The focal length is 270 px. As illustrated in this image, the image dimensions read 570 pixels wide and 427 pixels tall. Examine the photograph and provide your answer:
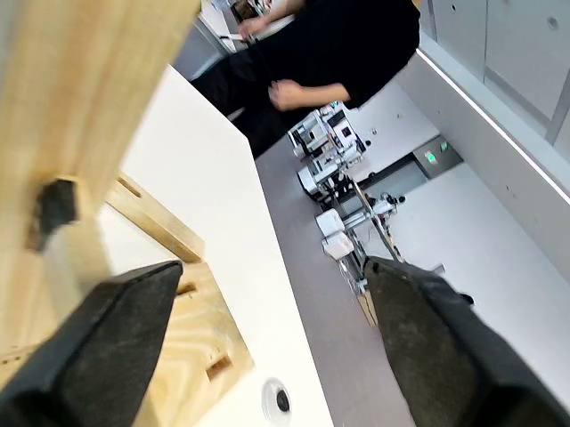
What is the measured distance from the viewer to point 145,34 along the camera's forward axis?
0.266 ft

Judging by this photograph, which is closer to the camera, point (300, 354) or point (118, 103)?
point (118, 103)

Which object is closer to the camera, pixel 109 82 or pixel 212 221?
pixel 109 82

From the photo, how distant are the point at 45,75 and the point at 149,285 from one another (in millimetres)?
63

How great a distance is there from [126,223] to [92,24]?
21.6 centimetres

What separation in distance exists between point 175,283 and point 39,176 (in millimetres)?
56

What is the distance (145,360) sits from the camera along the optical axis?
0.256 feet

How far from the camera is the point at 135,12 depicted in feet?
0.248

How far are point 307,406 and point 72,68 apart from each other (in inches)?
14.97

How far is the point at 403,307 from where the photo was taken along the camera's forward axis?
7.4 cm

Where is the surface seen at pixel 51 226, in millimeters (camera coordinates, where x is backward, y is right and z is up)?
(-84, -71, 4)

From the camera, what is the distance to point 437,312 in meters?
0.061

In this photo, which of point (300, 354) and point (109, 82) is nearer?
point (109, 82)

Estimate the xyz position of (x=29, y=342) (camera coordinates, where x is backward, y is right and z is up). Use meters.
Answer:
(-0.141, -0.132, -0.055)

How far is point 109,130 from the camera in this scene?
0.303ft

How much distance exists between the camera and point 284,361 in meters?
0.347

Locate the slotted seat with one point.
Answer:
(192, 359)

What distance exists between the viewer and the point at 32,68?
0.224 feet
